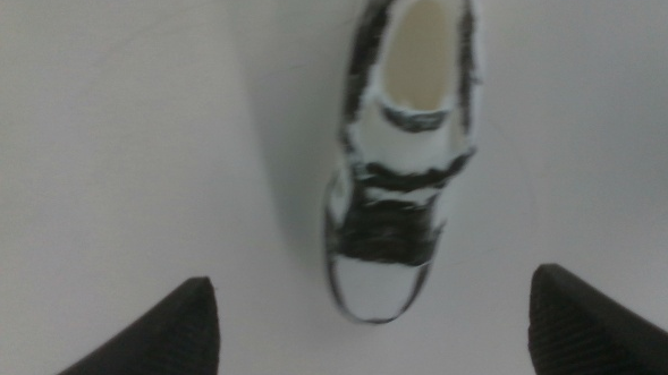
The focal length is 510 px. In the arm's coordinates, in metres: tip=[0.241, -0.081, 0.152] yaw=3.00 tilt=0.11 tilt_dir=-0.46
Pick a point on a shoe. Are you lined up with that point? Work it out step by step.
Shoe: pixel (402, 218)
Where the gripper would land: (392, 194)
Error right in the image ≈ 0.004 m
Error up in the image ≈ -0.012 m
Image right, in the arm's axes = (cos(yaw), sin(yaw)) = (cos(3.00), sin(3.00)) = (-0.990, 0.141)
Image up, in the arm's axes = (-sin(yaw), cos(yaw)) = (-0.141, -0.990)
Move = error right · image right + error up · image up = 0.004 · (-0.990, 0.141) + (-0.012) · (-0.141, -0.990) = (-0.002, 0.012) m
Goal = tip + move = (0.241, -0.081) + (-0.002, 0.012) = (0.239, -0.069) m
Distance to move = √((-0.002)² + 0.012²) = 0.012 m
Lined up (within 0.02 m)? 0.012 < 0.02, so yes
